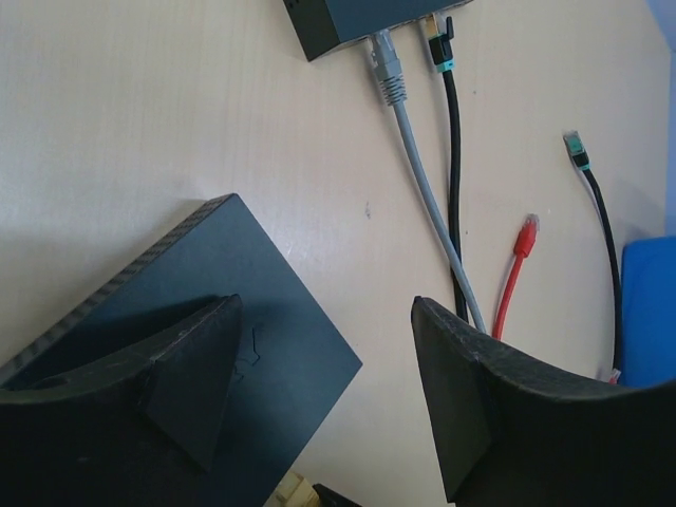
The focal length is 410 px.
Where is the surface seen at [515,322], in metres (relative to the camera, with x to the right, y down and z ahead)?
(0.147, 0.053, 0.346)

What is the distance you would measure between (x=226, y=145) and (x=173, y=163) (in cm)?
2.5

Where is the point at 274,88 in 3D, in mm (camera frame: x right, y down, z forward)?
(-31, -80, 192)

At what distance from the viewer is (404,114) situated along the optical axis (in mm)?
234

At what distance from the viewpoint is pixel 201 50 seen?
16.9 cm

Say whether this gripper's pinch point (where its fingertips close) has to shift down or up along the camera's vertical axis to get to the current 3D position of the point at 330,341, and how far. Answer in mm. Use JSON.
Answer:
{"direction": "down", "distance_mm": 19}

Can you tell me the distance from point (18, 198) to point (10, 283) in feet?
0.090

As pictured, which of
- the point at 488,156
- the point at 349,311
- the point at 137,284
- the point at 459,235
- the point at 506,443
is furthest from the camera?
the point at 488,156

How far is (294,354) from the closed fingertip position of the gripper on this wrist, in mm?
28

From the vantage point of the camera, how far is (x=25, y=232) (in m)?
0.132

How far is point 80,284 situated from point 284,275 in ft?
0.234

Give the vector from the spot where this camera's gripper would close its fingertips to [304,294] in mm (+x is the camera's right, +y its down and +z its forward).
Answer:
(-9, -2, 20)

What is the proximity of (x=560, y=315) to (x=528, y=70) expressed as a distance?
0.232m

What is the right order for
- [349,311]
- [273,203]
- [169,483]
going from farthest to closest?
1. [349,311]
2. [273,203]
3. [169,483]

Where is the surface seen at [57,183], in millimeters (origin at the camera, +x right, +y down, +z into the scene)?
(-95, -26, 137)

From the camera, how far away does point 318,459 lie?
0.211 m

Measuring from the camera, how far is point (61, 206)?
13.8cm

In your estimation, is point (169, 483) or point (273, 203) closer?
point (169, 483)

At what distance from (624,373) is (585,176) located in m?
0.257

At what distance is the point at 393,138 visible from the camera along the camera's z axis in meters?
0.245

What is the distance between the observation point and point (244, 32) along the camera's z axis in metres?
0.181

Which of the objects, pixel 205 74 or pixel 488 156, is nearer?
pixel 205 74

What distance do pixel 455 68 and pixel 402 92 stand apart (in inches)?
3.33

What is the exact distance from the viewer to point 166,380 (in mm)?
88

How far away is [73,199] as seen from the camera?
14.0 centimetres

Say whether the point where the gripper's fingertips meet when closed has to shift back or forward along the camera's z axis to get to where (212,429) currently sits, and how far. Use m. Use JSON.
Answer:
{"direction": "back", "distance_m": 0.030}

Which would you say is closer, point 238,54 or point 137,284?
point 137,284
